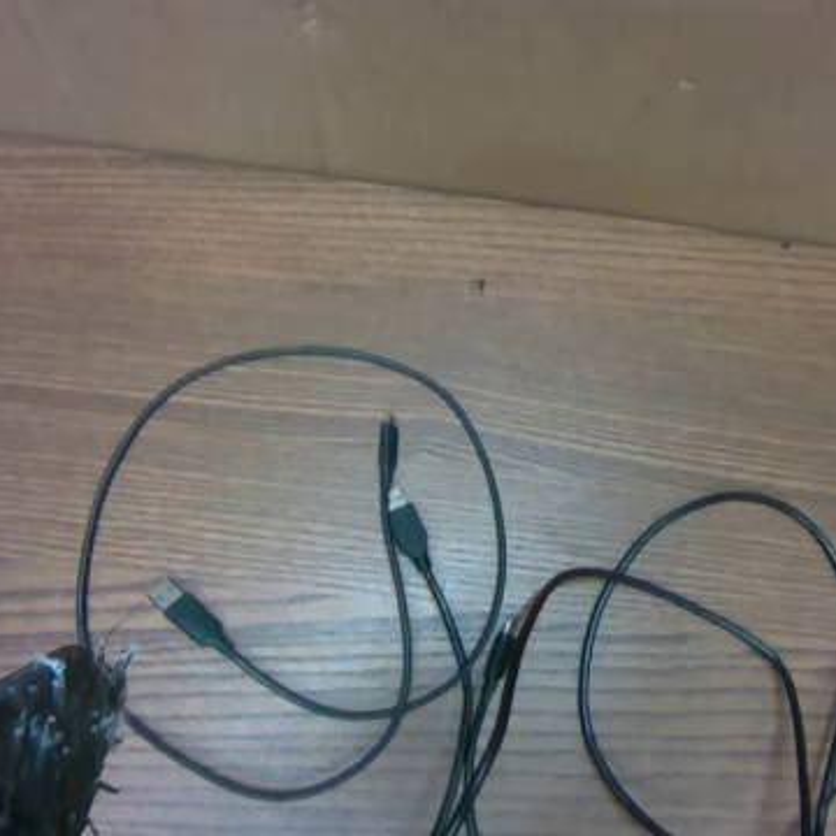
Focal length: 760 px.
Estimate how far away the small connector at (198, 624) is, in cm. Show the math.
True span ≈ 5.1 cm
Endpoints: (157, 583), (226, 652)
Span in pixels = √((226 − 157)² + (652 − 583)²) = 98 px
Depth = focal length × true span ÷ span in pixels = 760 × 5.1 ÷ 98 = 39.6 cm
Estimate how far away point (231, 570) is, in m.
0.391
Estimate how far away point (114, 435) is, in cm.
41.1
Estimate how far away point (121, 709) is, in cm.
36.3
